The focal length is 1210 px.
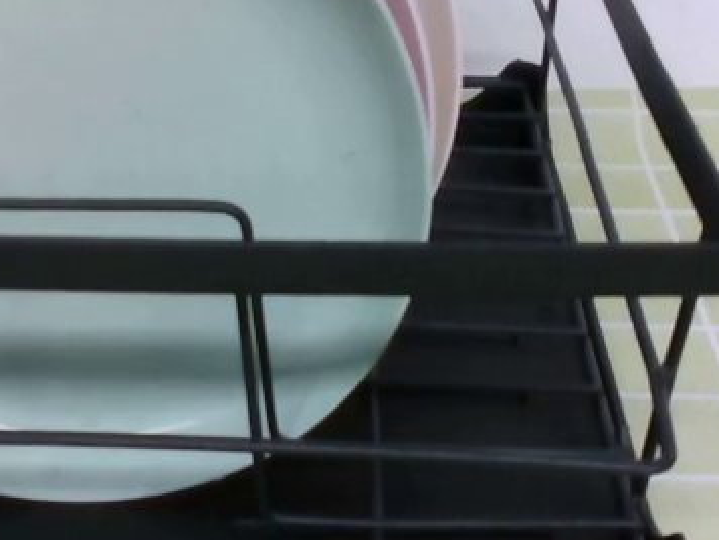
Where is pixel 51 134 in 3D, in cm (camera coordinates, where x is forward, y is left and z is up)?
(31.8, 8.0, 3.5)

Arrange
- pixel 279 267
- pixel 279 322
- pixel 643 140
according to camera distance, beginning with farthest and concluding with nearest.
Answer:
pixel 643 140, pixel 279 322, pixel 279 267

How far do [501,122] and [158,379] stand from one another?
24.2cm

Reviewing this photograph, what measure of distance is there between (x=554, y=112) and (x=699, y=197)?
0.299 meters

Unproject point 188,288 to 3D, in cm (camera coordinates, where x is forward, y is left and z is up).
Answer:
(25.5, 3.6, -0.4)

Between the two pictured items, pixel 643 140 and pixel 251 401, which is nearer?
pixel 251 401

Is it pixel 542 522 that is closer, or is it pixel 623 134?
pixel 542 522

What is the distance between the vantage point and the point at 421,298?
10.06 inches

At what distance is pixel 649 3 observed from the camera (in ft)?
1.927

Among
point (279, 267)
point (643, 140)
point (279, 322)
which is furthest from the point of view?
point (643, 140)

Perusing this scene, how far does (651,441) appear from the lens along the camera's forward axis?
1.048 feet

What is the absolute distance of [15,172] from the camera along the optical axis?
0.321 meters

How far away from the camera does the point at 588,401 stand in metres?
0.397

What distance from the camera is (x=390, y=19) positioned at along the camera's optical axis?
1.003 feet

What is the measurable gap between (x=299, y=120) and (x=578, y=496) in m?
0.140

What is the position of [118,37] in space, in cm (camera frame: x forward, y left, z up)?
(31.0, 6.1, 5.8)

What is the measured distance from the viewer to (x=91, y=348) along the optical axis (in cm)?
33.6

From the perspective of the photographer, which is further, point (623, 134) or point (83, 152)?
point (623, 134)

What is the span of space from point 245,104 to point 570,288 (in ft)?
0.356

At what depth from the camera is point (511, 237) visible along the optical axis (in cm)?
46.6

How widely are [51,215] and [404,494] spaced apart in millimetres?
130

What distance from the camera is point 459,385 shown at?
0.395 meters

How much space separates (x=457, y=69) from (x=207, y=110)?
0.073m
